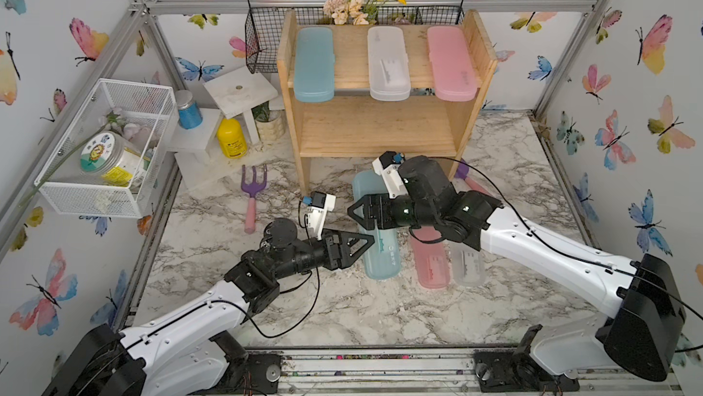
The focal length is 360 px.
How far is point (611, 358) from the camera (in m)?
0.467
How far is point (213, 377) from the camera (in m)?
0.614
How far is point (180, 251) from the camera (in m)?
0.929
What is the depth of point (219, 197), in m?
1.030
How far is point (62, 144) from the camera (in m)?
0.636
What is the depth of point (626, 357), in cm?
44.4
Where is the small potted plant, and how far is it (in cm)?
(270, 124), 108.7 cm
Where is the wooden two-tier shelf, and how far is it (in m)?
(335, 128), 0.910 m
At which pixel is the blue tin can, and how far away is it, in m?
(190, 114), 0.953 m
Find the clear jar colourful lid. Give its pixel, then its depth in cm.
(104, 152), 64.2 cm
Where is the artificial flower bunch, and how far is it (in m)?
(349, 9), 0.825 m
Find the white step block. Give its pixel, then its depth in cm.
(200, 165), 108.0 cm
